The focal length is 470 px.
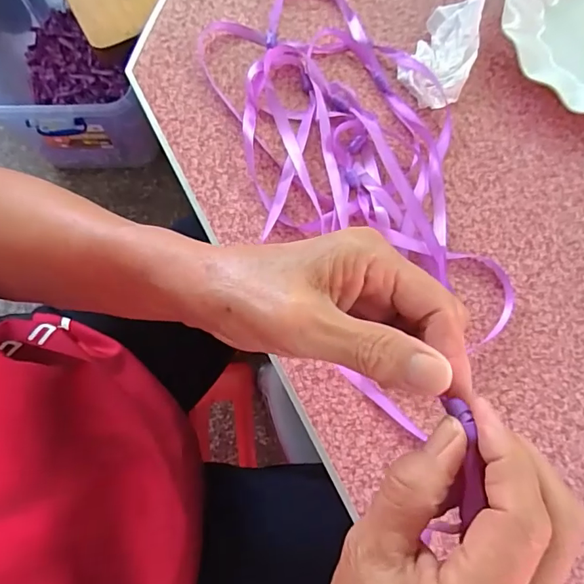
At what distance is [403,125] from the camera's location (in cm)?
38.6

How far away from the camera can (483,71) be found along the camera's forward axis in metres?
0.395

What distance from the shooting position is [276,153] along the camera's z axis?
384 mm

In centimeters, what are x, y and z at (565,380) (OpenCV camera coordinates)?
(20.1, 6.4, 33.4)

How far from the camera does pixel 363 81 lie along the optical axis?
399mm

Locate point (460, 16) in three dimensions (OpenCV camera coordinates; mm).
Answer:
(142, -231, 385)

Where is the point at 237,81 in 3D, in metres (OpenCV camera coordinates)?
(-0.044, -0.177, 0.398)

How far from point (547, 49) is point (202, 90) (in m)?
0.297

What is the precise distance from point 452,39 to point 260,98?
0.554ft

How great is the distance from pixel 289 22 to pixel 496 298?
29.7 centimetres

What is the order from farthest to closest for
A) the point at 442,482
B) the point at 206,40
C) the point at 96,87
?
1. the point at 96,87
2. the point at 206,40
3. the point at 442,482

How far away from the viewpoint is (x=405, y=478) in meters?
0.182

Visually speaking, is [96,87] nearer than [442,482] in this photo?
No

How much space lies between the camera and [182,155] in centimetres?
38.4

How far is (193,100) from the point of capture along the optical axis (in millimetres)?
398

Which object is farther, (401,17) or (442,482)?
(401,17)

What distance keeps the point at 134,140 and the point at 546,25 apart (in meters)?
0.960

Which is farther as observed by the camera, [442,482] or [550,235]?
[550,235]

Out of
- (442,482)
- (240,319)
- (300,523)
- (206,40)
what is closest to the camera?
(442,482)

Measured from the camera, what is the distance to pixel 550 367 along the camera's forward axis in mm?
337

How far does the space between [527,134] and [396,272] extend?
0.884 ft

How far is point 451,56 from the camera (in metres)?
0.390

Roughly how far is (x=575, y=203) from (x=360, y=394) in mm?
232
